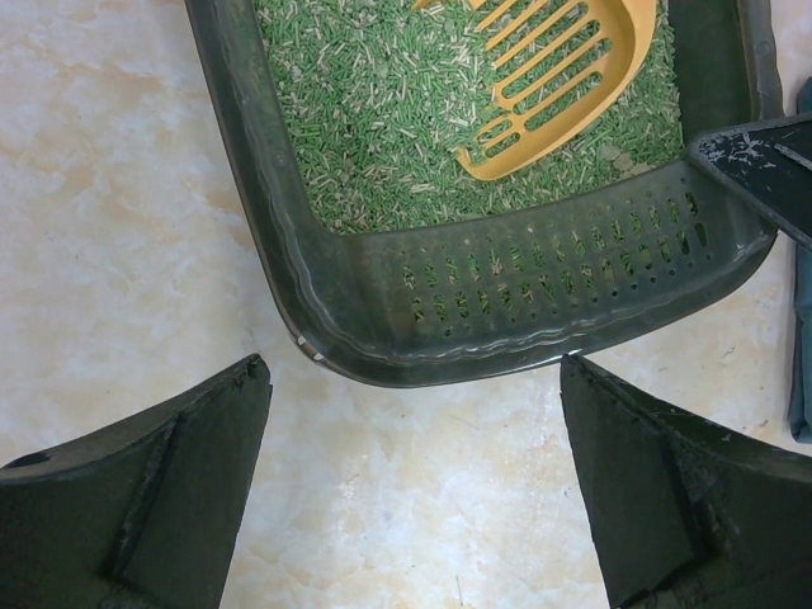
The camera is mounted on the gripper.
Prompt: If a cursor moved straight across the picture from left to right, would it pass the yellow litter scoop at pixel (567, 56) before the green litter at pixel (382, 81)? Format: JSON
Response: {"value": "no"}

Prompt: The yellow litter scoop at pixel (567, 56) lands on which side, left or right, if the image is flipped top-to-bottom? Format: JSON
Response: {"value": "right"}

